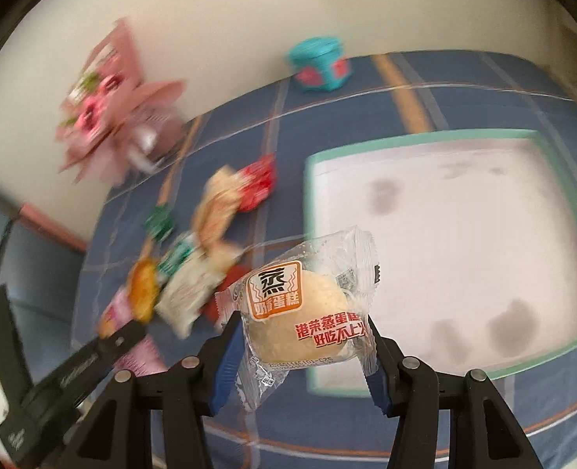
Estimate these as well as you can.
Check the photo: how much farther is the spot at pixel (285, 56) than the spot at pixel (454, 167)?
7.6 in
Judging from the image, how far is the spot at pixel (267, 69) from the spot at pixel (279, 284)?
19.6 in
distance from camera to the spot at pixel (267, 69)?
16.8 in
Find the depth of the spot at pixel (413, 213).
8.1 in
